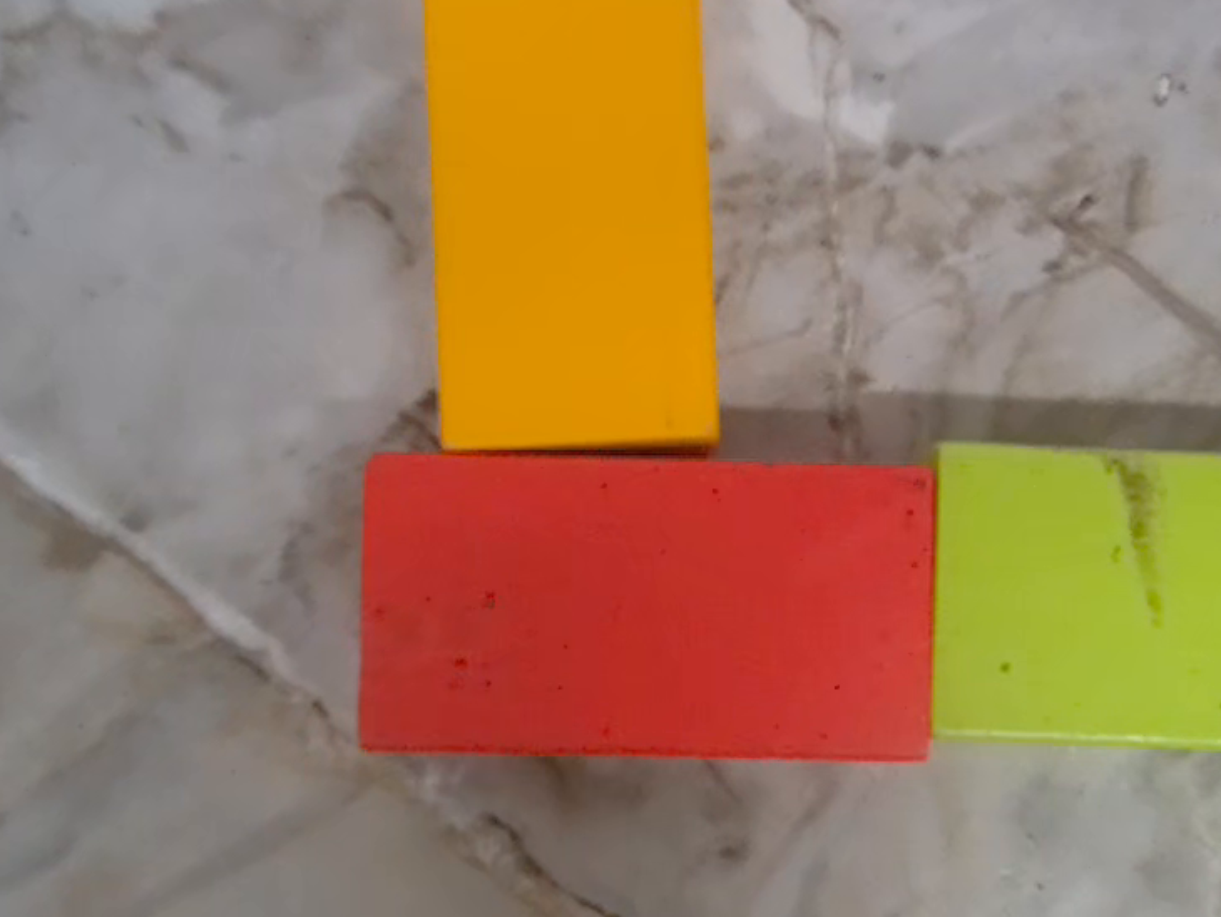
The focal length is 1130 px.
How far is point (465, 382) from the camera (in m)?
0.12
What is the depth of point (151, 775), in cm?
13.2
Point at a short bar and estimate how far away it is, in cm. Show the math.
Pixel: (646, 603)
Endpoints: (362, 599), (933, 609)
Size in pixels = sqrt((933 - 362)**2 + (609 - 599)**2) = 571 px
Physical size ~ 6.1 cm
Distance from the camera = focal length * physical size / size in pixels = 1130 * 6.1 / 571 = 12.1 cm
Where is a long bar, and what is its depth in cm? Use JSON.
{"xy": [561, 10], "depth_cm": 12.1}
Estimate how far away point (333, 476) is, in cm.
13.3
